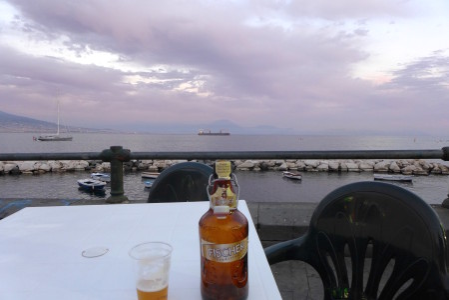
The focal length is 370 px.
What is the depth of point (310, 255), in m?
1.995
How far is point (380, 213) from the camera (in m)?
1.869
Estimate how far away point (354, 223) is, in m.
1.935
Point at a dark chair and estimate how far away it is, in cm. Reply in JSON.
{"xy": [182, 183], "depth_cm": 258.0}
